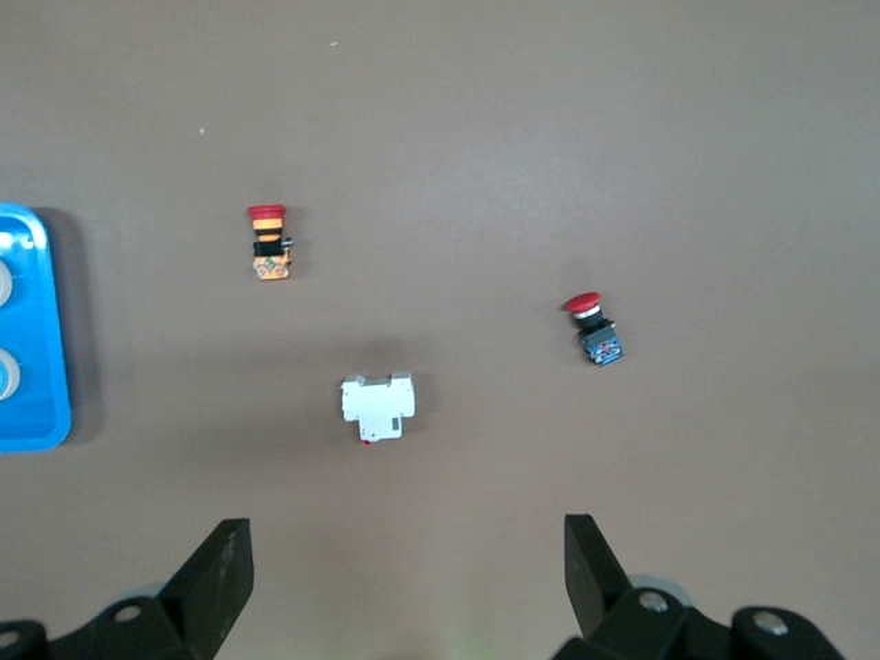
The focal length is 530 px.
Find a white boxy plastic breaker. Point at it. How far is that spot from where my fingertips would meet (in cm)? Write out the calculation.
Where the fingertips would meet: at (408, 525), depth ≈ 16.4 cm
White boxy plastic breaker: at (378, 409), depth ≈ 58.0 cm
Forward = object depth − fingertip depth = 58.0 − 16.4 = 41.6 cm
Right of the fingertips ≈ -5.9 cm
Down from the fingertips ≈ 2.4 cm
Total distance = √(forward² + right² + down²) = √(41.6² + (-5.9)² + 2.4²) = 42.1 cm
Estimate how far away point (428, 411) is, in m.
0.620
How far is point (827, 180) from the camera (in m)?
0.598
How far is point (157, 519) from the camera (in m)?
0.624
